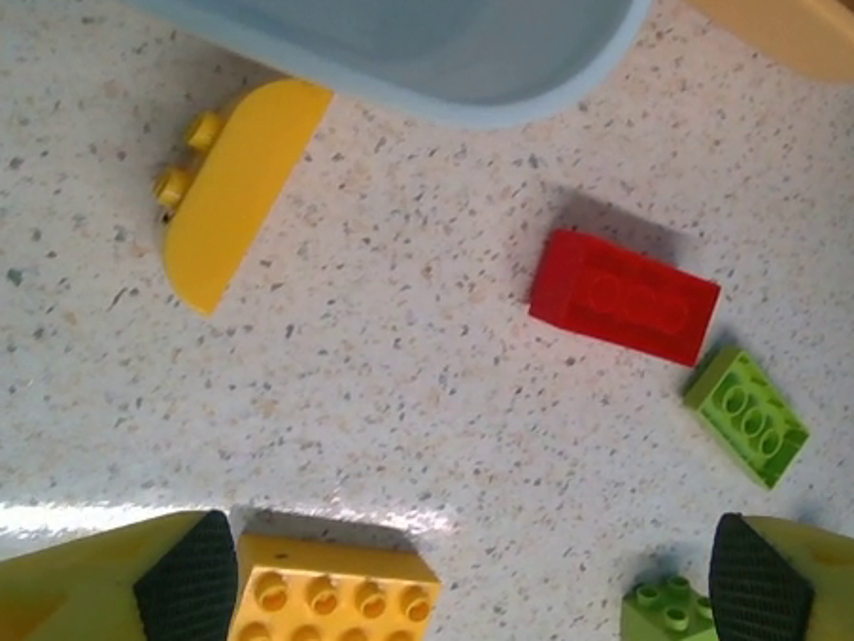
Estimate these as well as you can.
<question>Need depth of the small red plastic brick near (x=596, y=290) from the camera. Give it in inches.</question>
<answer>Around 9.5 in</answer>
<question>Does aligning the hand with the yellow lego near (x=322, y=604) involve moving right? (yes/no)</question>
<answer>No</answer>
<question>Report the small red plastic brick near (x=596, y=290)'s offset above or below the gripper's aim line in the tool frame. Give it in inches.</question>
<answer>1.5 in down</answer>
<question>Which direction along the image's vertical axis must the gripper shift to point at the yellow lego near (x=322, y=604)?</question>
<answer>Down</answer>
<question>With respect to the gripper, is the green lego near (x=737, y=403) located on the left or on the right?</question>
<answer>Right</answer>
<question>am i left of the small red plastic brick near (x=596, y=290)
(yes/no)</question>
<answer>Yes</answer>
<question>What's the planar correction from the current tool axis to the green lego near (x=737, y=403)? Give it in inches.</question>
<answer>4.2 in right; 4.2 in down</answer>
